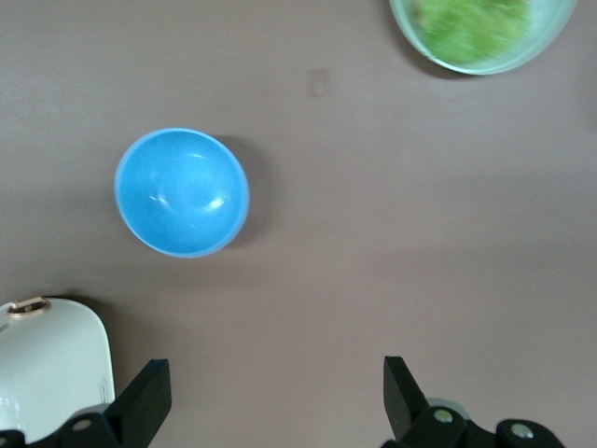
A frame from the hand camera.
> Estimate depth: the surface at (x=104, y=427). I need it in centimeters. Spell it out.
Ten centimetres.
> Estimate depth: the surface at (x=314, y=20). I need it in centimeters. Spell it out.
Thirty-eight centimetres.
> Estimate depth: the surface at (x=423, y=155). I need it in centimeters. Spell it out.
Forty-two centimetres.
